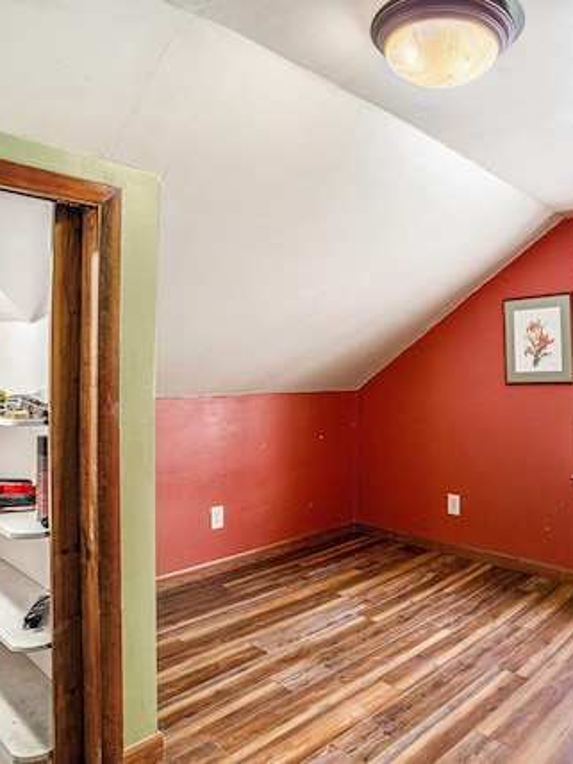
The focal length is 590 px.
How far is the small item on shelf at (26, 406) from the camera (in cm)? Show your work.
Opposite edges: (4, 405), (49, 410)
Actual size ≈ 15.8 cm
Size in the image = √((49 − 4)² + (410 − 405)²) = 45 px
Distance = focal length × actual size / size in the image = 590 × 15.8 / 45 = 207.2 cm
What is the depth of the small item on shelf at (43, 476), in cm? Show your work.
Opposite edges: (42, 434), (42, 527)
Actual size ≈ 31.0 cm
Size in the image = 527 − 434 = 93 px
Distance = focal length × actual size / size in the image = 590 × 31.0 / 93 = 196.7 cm
